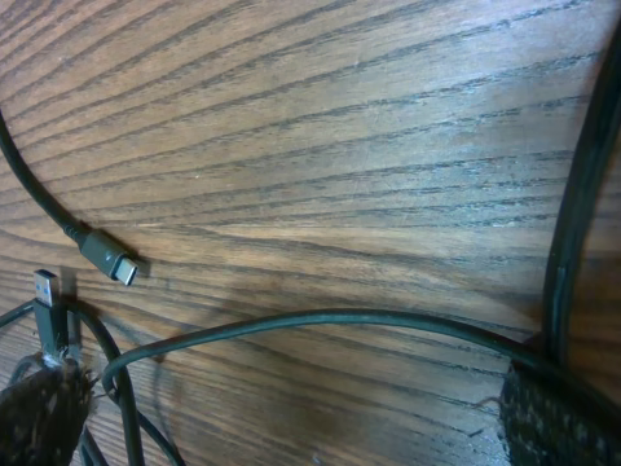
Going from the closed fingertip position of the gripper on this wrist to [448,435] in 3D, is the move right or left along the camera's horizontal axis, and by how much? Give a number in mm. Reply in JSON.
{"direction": "right", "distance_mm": 38}

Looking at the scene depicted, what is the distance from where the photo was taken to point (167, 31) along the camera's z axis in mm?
126

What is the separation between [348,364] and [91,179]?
118 mm

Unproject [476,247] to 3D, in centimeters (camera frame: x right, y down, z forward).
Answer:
(3.8, 0.3, 9.6)

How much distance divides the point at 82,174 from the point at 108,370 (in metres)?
0.08

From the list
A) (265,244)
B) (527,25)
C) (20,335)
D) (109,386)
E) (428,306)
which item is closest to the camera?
(527,25)

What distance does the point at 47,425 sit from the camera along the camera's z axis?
77mm

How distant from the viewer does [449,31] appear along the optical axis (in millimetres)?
90

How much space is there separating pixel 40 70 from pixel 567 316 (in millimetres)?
194

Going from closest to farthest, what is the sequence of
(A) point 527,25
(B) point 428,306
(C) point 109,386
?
1. (A) point 527,25
2. (B) point 428,306
3. (C) point 109,386

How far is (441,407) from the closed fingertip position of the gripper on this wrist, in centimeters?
3.9

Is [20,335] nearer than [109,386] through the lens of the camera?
No

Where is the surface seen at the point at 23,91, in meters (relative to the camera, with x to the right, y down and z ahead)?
(-0.119, -0.059, 0.169)

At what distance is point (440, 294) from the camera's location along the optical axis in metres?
0.10

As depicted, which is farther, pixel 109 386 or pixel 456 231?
pixel 109 386

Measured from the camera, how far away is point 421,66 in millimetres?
94

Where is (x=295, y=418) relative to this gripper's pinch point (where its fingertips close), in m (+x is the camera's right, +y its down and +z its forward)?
(-0.002, 0.024, 0.037)

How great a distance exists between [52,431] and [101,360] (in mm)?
109

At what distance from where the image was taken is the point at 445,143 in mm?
94

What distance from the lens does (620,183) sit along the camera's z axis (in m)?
0.08

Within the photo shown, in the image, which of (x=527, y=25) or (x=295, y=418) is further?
(x=295, y=418)

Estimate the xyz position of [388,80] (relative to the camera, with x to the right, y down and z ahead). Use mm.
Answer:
(18, -35, 98)

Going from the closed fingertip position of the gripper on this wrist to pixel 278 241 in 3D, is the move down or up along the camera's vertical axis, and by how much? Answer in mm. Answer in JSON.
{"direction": "up", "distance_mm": 32}

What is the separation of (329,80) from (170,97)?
5.6 centimetres

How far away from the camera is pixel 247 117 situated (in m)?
0.12

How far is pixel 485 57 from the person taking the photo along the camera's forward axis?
87 millimetres

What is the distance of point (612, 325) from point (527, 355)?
0.057ft
